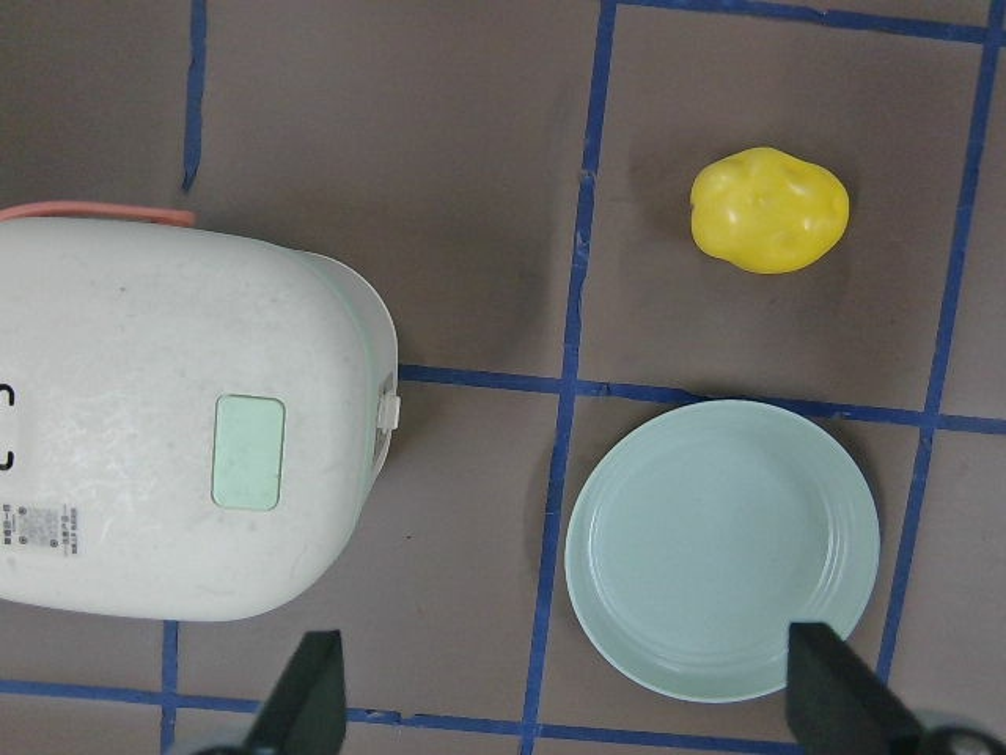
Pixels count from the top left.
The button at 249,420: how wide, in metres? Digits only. 0.025
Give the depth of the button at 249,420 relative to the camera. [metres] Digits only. 0.278
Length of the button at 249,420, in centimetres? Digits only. 4.4
